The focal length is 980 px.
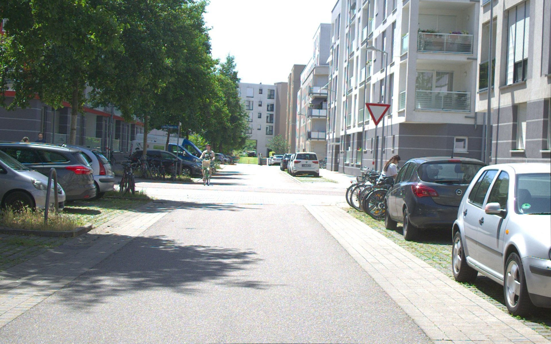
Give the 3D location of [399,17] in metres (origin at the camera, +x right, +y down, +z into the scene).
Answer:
(6.97, -8.30, 54.53)

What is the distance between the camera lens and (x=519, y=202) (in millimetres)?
9880

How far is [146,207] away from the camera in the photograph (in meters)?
25.3

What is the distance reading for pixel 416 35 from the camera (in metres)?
47.5

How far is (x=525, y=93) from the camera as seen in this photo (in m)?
27.5

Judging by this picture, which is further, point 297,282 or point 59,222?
point 59,222

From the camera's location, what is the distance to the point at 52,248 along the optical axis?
14.7 metres

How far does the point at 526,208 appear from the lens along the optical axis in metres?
9.69

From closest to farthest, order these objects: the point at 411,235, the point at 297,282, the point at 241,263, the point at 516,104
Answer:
the point at 297,282
the point at 241,263
the point at 411,235
the point at 516,104

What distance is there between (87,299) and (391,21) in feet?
162

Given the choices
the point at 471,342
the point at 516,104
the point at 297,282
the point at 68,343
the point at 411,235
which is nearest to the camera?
the point at 68,343

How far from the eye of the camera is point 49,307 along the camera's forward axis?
921cm

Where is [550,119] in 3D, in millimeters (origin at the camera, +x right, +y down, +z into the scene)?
(7012, -1238, 24900)

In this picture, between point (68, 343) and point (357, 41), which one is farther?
point (357, 41)

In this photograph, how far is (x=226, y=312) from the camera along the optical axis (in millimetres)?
9081

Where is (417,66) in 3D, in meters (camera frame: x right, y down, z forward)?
(6.92, -4.87, 47.36)

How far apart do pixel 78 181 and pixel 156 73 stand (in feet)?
26.2

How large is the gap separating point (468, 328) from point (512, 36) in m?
21.9

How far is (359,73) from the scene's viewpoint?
255 ft

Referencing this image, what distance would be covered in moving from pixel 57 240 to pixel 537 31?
16.0 meters

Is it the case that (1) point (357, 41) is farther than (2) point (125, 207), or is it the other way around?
(1) point (357, 41)

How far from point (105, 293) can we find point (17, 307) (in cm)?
123

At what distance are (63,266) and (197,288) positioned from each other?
265 centimetres
